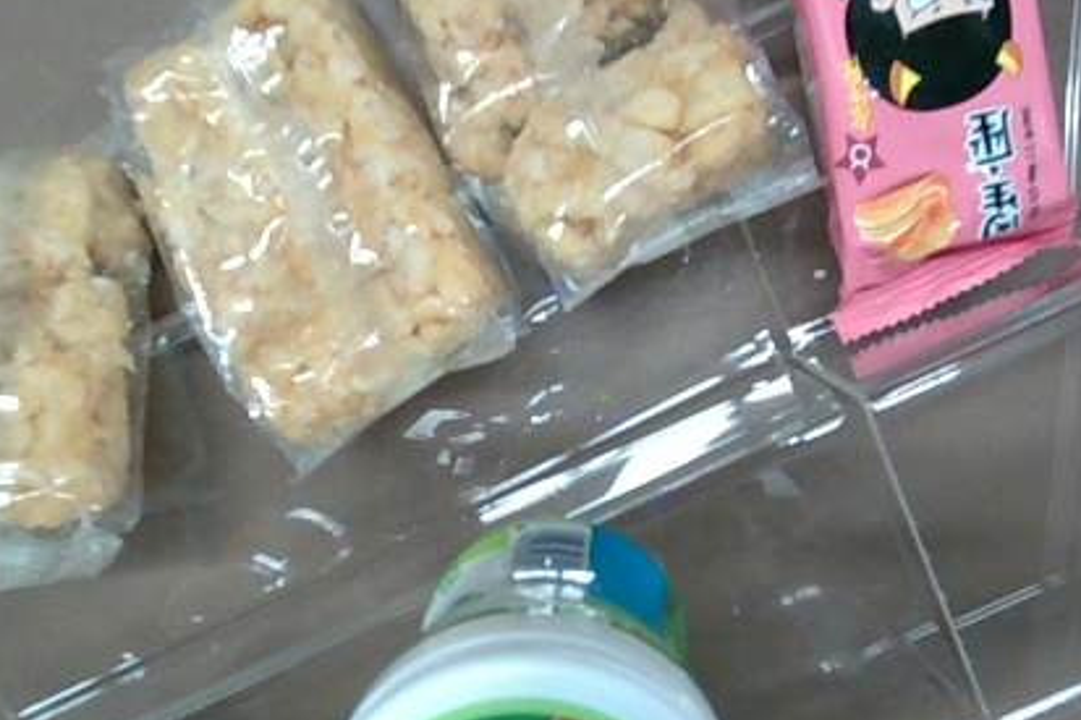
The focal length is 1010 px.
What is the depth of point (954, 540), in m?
0.292
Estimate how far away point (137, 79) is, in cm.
24.9
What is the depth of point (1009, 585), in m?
0.294
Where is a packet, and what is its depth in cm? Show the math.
Position in the image: (927, 72)
Endpoints: (813, 96), (1046, 59)
Size in the image = √((1046 − 813)² + (96 − 59)²) = 236 px
True size ≈ 4.8 cm
Depth = focal length × true size / size in the image = 1010 × 4.8 / 236 = 20.5 cm
